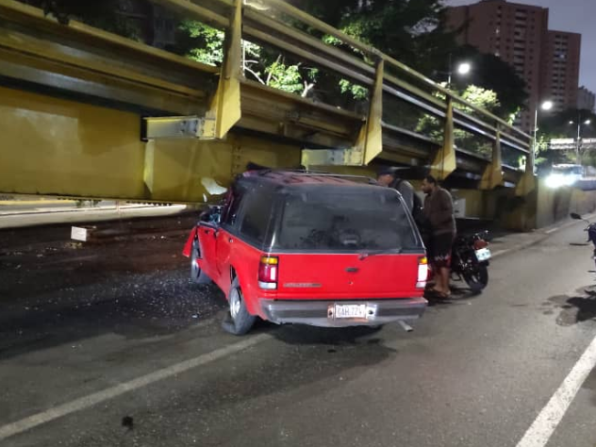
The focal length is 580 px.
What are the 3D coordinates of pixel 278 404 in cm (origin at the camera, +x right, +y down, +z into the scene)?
(-15, 136, 435)

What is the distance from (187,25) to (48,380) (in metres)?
14.2

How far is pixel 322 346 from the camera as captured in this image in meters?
5.79

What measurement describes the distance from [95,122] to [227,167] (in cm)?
218

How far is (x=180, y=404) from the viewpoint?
13.9ft

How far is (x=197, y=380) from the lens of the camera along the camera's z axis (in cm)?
473

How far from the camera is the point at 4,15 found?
164 inches

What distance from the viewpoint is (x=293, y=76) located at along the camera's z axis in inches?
669

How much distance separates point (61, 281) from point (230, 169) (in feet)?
10.7

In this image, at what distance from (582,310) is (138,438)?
622 cm

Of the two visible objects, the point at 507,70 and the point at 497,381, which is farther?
the point at 507,70

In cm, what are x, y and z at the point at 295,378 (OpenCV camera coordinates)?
(-2, 131, 487)

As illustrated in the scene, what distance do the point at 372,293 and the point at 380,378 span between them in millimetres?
854

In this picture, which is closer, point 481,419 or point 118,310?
point 481,419

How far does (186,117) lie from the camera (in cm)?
600

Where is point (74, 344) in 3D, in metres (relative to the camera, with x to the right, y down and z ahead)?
(-2.20, 1.19, 5.53)

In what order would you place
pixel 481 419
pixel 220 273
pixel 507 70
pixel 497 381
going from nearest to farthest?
pixel 481 419, pixel 497 381, pixel 220 273, pixel 507 70

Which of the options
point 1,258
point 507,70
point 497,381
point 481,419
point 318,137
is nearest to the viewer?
point 481,419

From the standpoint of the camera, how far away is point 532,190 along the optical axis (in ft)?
57.2

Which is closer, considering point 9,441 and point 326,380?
point 9,441

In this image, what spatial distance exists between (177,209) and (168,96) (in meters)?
16.3

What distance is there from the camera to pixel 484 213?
59.6 ft

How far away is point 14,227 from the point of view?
41.3 ft
